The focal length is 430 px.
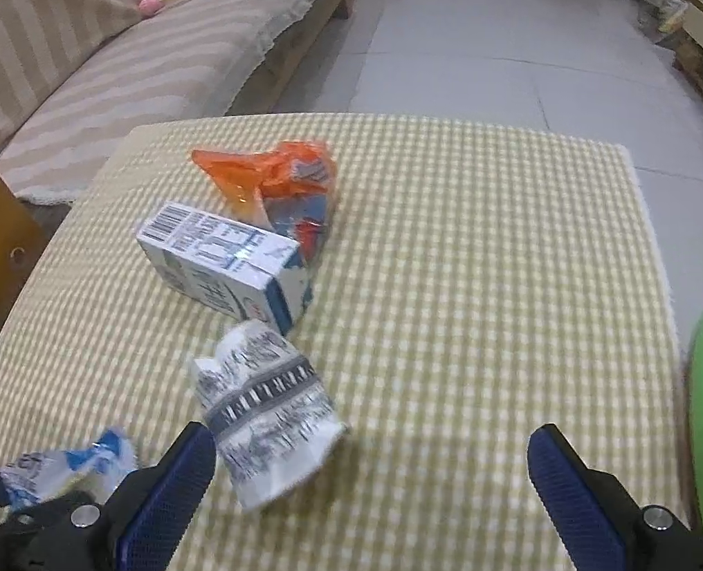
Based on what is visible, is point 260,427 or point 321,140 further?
point 321,140

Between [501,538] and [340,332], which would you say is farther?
[340,332]

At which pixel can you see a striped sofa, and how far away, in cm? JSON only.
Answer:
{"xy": [59, 58], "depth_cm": 77.7}

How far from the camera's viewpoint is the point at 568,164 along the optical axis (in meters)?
0.317

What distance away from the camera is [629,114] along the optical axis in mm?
1083

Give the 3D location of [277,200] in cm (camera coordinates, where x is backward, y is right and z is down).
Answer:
(-27.1, -4.9, -5.5)

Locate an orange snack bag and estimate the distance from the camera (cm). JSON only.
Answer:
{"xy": [277, 182], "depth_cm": 26.5}

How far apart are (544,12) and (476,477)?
2249 mm

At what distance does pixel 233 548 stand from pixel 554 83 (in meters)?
1.498

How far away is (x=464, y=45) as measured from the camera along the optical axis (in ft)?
4.570

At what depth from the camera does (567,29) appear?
1.510 meters

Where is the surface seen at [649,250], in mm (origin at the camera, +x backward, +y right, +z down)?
(-259, 220, -30)

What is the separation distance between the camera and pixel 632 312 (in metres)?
0.233

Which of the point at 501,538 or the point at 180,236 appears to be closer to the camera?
the point at 501,538

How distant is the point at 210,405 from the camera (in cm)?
19.2

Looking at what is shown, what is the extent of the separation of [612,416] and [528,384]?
0.180 ft

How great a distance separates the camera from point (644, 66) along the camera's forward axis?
1.301 meters

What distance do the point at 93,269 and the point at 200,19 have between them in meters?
0.852

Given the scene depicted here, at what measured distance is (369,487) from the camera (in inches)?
7.75
